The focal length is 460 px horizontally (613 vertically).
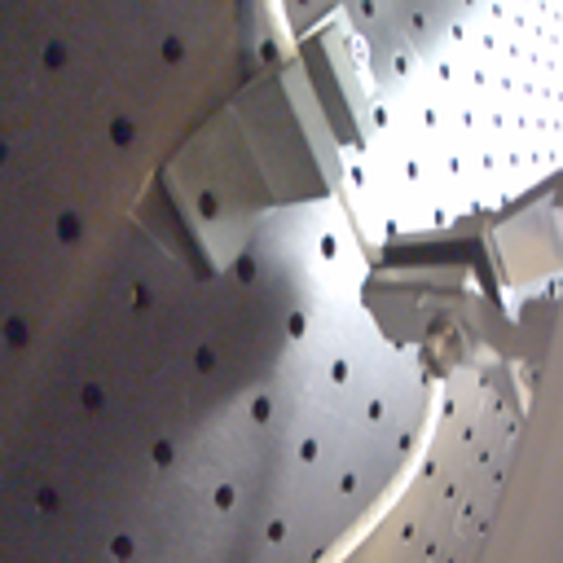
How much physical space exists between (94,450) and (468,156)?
0.199m

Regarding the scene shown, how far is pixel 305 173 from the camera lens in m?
0.129

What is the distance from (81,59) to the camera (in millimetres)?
111

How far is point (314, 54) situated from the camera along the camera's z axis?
0.423ft

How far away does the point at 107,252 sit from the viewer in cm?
11.8

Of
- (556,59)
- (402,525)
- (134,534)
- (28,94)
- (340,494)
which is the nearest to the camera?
(28,94)

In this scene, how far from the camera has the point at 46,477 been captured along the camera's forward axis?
0.108 meters

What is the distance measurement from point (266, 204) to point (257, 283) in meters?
0.019

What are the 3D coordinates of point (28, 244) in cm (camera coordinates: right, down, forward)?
(-6.5, -0.8, 10.5)

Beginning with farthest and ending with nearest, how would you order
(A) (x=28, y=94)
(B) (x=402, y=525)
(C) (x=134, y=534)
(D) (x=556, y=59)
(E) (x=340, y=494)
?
(D) (x=556, y=59) > (B) (x=402, y=525) > (E) (x=340, y=494) > (C) (x=134, y=534) > (A) (x=28, y=94)

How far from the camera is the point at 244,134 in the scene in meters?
0.138

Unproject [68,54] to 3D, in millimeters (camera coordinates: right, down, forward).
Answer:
(-58, -46, 109)

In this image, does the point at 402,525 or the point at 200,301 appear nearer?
the point at 200,301

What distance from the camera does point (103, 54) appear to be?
0.115 meters

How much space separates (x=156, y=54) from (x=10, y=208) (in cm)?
5.3

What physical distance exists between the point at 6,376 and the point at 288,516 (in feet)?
0.332

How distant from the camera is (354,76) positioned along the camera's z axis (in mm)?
131

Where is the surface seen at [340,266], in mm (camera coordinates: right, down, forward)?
(20, -5, 169)

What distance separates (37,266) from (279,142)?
0.232 ft

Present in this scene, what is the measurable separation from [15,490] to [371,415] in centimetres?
13.8

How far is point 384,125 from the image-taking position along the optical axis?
0.603ft

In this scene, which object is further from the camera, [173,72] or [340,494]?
[340,494]

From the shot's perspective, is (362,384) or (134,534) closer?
(134,534)
